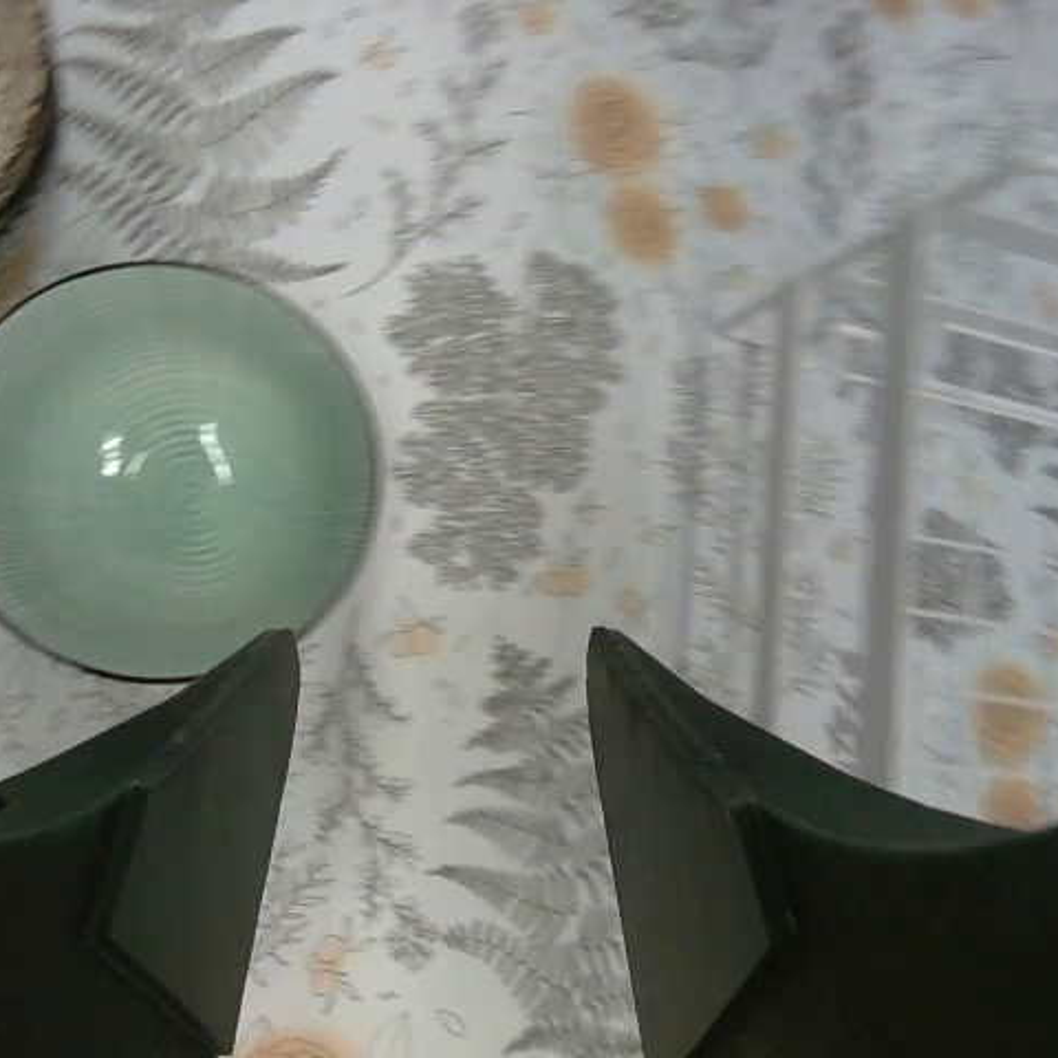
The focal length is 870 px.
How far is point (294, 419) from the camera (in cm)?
26.3
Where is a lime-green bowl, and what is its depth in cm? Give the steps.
Location: (162, 450)
Edge pixels: (157, 265), (157, 679)
Span in the image = 679 - 265 = 414 px
Actual span ≈ 11.2 cm
Distance from the camera = focal length × actual span / span in the image = 870 × 11.2 / 414 = 23.5 cm
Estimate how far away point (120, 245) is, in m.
0.287
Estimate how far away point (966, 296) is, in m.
0.374
